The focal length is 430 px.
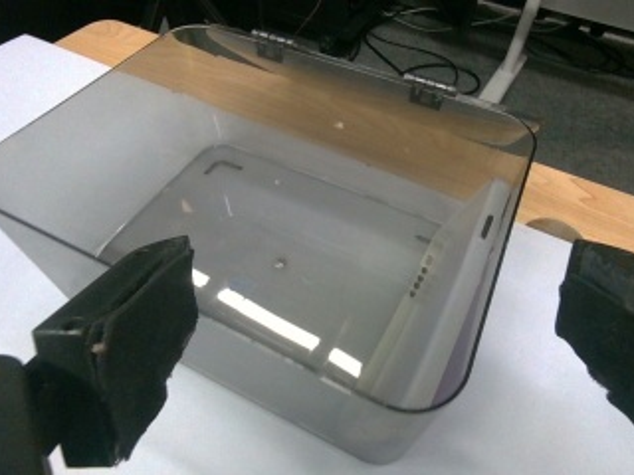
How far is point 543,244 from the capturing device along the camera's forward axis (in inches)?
11.61

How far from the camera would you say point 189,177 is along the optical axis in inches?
13.09

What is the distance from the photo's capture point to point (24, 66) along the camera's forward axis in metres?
0.424

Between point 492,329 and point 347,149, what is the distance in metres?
0.154

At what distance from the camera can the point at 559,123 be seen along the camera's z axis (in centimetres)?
137.1

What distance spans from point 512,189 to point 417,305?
92 mm

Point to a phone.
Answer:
[452,297]

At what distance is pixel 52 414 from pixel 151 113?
25.6 centimetres

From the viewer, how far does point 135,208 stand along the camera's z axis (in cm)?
31.0

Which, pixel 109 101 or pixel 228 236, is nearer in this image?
pixel 109 101

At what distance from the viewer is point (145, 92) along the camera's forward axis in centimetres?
27.2

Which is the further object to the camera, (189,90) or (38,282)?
(189,90)

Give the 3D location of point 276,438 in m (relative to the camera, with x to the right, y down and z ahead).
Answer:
(-0.020, 0.103, 0.220)

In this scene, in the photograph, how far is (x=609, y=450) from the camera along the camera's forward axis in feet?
0.705

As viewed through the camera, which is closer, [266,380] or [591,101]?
[266,380]

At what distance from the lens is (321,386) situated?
147 millimetres

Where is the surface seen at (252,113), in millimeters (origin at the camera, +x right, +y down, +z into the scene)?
(-48, -92, 323)
